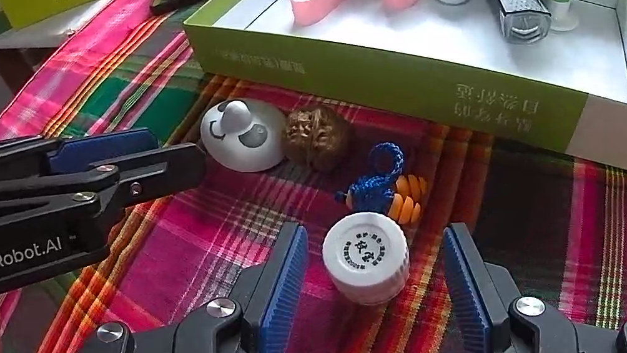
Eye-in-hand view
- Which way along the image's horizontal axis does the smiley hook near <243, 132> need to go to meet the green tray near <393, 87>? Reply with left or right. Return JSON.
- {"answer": "right"}
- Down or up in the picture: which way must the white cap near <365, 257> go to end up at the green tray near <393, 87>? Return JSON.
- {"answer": "up"}
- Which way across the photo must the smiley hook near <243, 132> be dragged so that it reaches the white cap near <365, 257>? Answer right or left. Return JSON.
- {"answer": "right"}
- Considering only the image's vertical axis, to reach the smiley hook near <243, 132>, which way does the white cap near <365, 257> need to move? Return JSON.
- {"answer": "up"}
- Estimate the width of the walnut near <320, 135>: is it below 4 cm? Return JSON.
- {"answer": true}
